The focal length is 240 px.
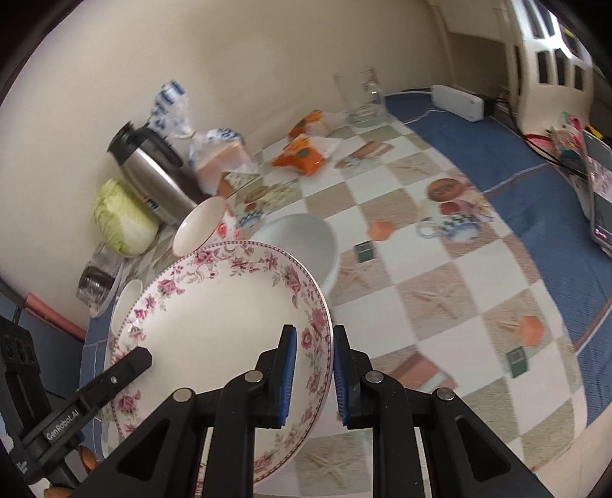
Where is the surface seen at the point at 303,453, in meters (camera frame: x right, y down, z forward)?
(-0.006, 0.168, 0.167)

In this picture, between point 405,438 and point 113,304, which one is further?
point 113,304

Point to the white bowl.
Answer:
(306, 238)

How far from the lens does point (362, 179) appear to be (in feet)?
1.03

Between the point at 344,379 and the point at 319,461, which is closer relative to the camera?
the point at 344,379

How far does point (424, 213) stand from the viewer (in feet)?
0.80

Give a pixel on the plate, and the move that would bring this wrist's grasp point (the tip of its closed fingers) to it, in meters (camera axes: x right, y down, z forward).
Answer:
[214, 318], offset (-0.076, 0.001, 0.041)

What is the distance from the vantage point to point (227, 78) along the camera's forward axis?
36.2cm

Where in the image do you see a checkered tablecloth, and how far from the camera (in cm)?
(439, 306), 19.0 cm

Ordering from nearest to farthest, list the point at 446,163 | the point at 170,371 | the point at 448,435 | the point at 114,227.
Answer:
the point at 448,435 < the point at 170,371 < the point at 446,163 < the point at 114,227

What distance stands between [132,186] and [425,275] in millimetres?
574

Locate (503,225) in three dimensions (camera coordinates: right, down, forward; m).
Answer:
(0.215, -0.049, 0.192)

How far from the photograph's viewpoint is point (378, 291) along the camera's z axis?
22.4 cm

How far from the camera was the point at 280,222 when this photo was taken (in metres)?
0.26

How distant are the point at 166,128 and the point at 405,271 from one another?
1.533 ft

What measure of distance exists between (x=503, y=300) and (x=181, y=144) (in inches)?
22.73

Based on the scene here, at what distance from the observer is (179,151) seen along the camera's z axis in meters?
0.40

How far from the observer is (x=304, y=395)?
0.385 ft

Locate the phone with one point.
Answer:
(601, 199)

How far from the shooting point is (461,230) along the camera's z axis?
215 millimetres

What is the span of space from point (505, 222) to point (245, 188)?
0.44m
